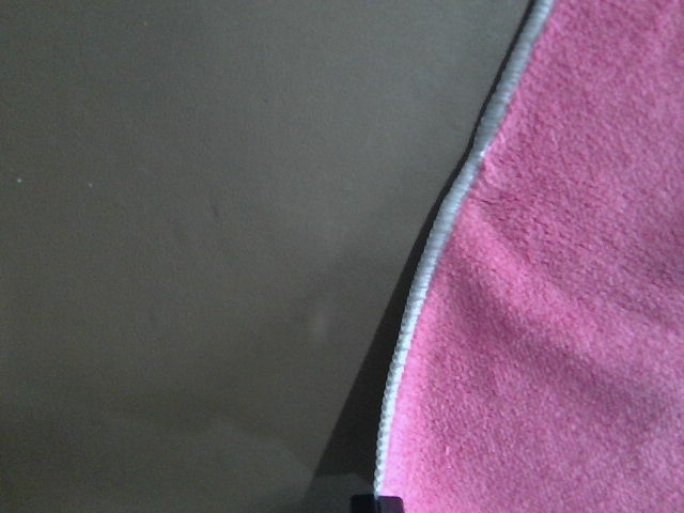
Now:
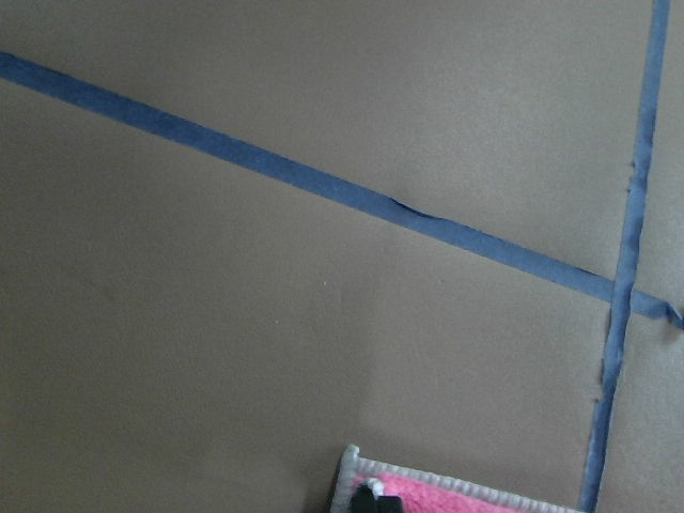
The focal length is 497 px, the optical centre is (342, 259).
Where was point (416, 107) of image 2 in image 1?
out of view
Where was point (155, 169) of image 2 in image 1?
out of view
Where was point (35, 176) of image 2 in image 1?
out of view
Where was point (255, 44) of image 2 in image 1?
out of view
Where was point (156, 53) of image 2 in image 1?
out of view
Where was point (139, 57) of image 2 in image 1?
out of view
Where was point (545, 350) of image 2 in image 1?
out of view
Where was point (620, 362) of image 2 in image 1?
out of view
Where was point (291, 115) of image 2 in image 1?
out of view
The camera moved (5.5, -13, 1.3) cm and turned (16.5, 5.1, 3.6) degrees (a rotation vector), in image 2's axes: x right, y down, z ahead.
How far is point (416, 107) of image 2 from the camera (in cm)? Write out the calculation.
Same point in image 1: out of view, so can't triangulate
Depth by eye ≈ 21.7 cm
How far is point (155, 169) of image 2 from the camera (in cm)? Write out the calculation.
Same point in image 1: out of view, so can't triangulate
Depth by eye ≈ 18.7 cm
